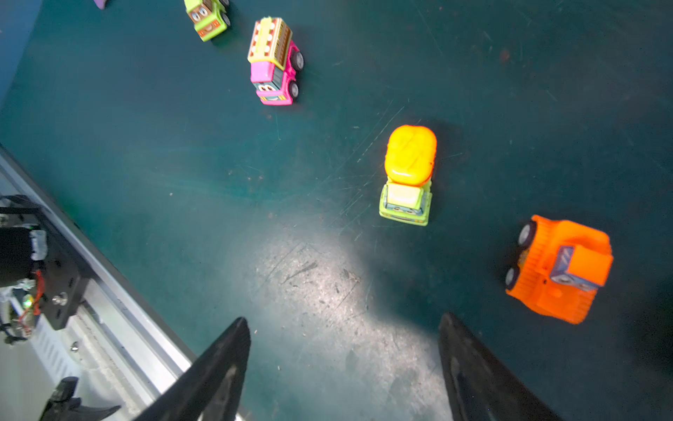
Query: To slide the orange vehicle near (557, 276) away from the centre of the photo, which side of it should you push on, left or right?
Result: left
Query: If the camera photo were rotated 180 degrees, which side of the orange vehicle would the orange dome appear on: left or right?
Result: right
Query: To bring the orange dome and the gripper together by moving only the gripper, which way should it go in the camera view: right or left?
Result: right
Query: With a dark bar growing down from the image's top, would the orange dome stay uncovered longer than the orange vehicle?
Result: no
Query: Treated as a south-up map, would the orange dome lie to the north of the orange vehicle?
Result: no
